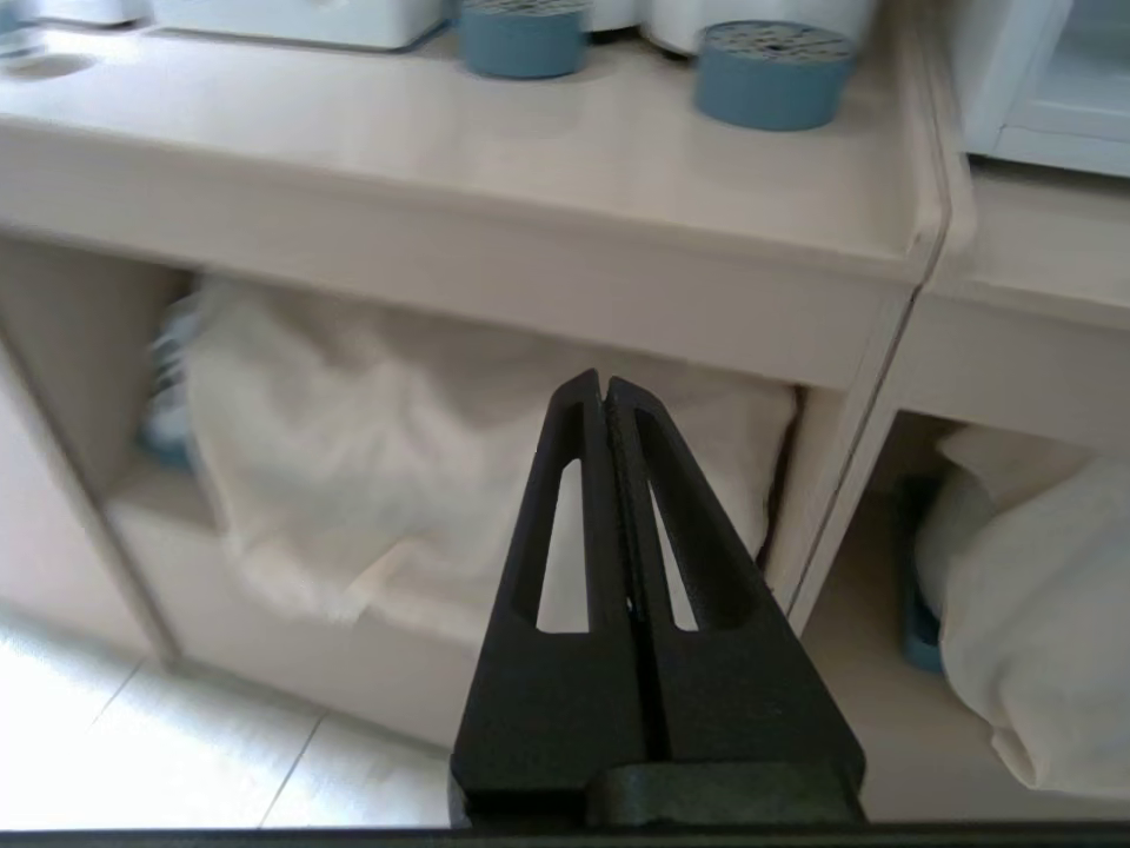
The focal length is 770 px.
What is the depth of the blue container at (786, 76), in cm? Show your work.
Actual size ≈ 10.9 cm
Endpoints: (698, 64), (844, 85)
Size in the image = √((844 − 698)² + (85 − 64)²) = 148 px
Depth = focal length × actual size ÷ size in the image = 770 × 10.9 ÷ 148 = 56.7 cm
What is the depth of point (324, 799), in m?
1.046
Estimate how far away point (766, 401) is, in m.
0.761
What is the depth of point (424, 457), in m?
0.815
